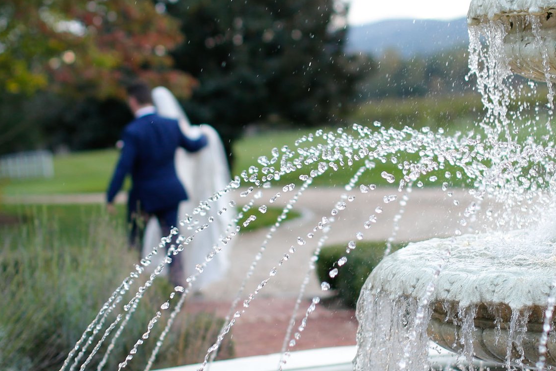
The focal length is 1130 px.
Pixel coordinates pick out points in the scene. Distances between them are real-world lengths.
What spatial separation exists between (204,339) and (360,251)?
11.2 ft

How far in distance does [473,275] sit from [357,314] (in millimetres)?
652

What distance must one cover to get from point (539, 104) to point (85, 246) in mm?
15039

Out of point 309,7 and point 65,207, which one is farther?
point 309,7

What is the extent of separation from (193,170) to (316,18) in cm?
2512

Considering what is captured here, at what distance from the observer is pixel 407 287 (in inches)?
163

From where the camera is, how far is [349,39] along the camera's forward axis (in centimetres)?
3931

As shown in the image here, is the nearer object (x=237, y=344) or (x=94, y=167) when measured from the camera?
(x=237, y=344)

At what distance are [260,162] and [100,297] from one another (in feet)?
9.27

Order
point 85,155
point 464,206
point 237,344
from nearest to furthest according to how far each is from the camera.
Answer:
point 237,344
point 464,206
point 85,155

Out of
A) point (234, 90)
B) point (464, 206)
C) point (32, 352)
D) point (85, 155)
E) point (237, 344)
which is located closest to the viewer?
point (32, 352)

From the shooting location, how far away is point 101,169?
4045 centimetres

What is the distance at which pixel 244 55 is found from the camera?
3560 centimetres

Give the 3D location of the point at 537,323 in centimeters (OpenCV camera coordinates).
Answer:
(90, 48, 385)

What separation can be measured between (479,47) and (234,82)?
3113cm

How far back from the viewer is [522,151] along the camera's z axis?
541cm

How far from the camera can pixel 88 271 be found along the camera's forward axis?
7905mm

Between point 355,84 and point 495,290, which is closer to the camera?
point 495,290

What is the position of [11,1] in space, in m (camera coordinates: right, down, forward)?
(-4.67, -3.22, 20.17)

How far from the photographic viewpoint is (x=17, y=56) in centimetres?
2108

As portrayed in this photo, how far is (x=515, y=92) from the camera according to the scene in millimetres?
14571

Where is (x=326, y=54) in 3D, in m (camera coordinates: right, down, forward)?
(1.57, -4.25, 36.52)

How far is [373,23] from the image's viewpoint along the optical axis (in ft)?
116
